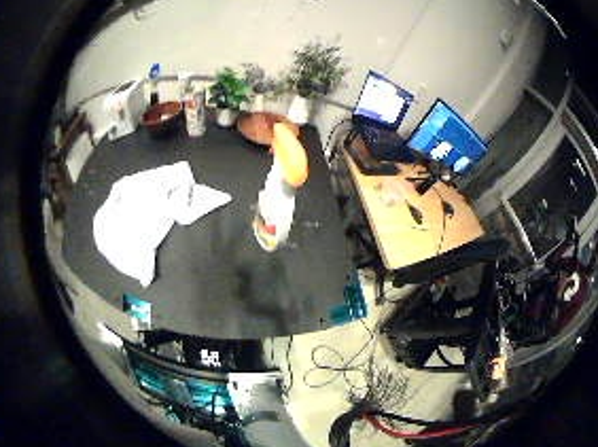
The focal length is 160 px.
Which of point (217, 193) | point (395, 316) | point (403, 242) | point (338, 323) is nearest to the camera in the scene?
point (338, 323)

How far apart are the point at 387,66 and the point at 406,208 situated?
2.432 ft

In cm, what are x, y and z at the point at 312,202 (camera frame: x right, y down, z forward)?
(4.3, -6.7, 50.5)

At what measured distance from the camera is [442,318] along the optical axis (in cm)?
77.0

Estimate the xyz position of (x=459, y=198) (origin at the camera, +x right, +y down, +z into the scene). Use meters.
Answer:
(1.346, -0.154, 0.910)

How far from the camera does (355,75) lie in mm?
527

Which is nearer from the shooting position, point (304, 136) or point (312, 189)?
point (312, 189)

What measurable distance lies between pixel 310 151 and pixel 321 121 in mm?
309

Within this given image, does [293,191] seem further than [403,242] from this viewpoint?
No

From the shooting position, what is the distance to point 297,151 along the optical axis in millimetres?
181

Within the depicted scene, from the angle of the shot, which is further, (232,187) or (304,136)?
(304,136)

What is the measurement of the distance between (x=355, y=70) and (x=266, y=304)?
3.183ft

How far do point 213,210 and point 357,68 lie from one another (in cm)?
85.7

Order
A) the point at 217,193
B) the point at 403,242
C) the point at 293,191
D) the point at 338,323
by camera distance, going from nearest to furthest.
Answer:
the point at 293,191, the point at 338,323, the point at 217,193, the point at 403,242

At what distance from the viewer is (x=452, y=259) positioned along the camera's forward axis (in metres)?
0.540

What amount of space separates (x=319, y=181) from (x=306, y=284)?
35.5 cm

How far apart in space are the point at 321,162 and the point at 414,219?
0.495 meters

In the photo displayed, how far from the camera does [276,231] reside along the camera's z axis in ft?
0.990

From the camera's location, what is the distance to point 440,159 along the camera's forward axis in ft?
2.671

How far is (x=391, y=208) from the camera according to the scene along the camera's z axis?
1.964ft

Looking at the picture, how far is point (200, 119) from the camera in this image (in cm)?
46.6

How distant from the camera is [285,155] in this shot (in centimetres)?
18.0

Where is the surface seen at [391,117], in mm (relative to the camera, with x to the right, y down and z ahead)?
(478, -558, 628)
